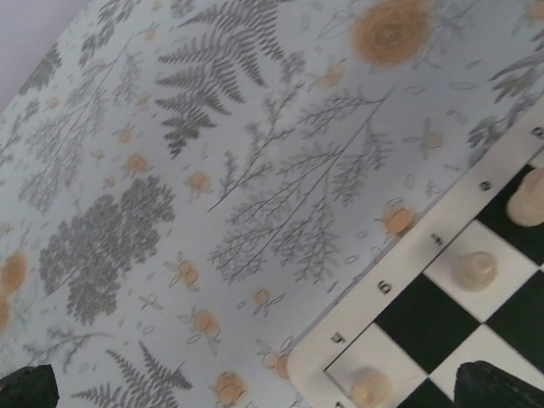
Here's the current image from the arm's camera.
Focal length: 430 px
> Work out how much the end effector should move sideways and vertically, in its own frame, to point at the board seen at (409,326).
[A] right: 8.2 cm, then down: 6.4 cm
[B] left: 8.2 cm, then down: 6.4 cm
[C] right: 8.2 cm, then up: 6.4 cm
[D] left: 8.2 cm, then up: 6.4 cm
A
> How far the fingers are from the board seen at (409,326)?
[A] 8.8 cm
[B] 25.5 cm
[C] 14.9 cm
C
